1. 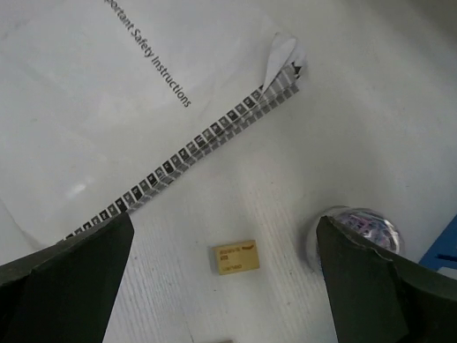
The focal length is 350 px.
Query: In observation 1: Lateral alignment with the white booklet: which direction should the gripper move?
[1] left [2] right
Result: 1
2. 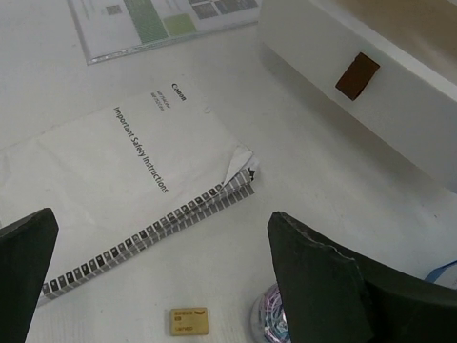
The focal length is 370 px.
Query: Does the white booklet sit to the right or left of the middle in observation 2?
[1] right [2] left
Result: 2
